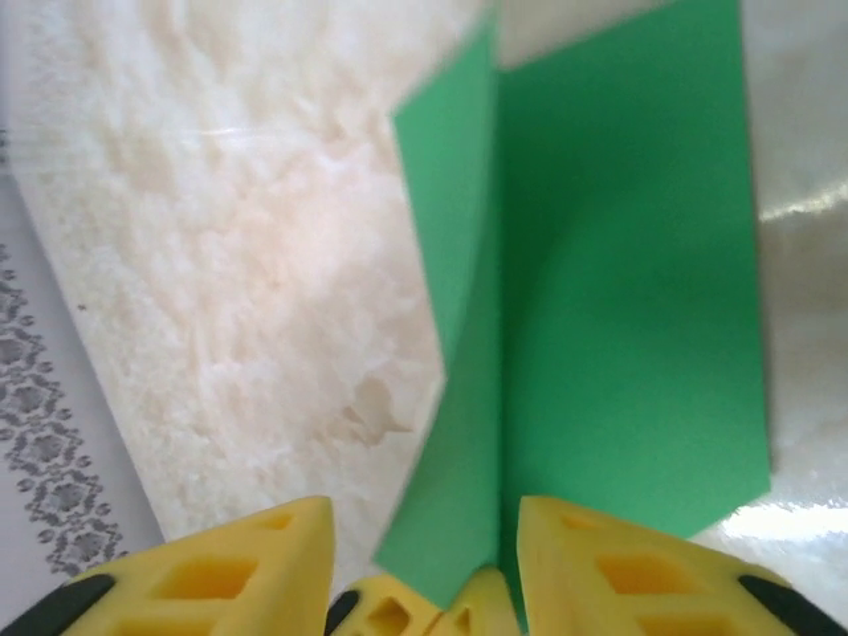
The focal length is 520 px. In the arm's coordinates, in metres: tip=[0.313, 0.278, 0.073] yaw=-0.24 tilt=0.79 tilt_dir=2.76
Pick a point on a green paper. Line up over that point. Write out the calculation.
Green paper: pixel (626, 411)
Going straight down, the gripper lands at: (601, 397)
Gap right in the picture ≈ 0.007 m
Gap up in the picture ≈ -0.002 m
Picture right, in the arm's axes = (cos(yaw), sin(yaw)) = (cos(-0.24), sin(-0.24)) = (0.971, -0.238)
Picture up, in the arm's axes = (-sin(yaw), cos(yaw)) = (0.238, 0.971)
Move = gap right × picture right + gap up × picture up = 0.007 × (0.971, -0.238) + (-0.002) × (0.238, 0.971) = (0.006, -0.004) m
New position = tip + move = (0.313, 0.278) + (0.006, -0.004) = (0.319, 0.274) m
Distance to move = √(0.006² + (-0.004)²) = 0.007 m
Lined up before moving (within 0.02 m)? 0.007 < 0.02, so yes
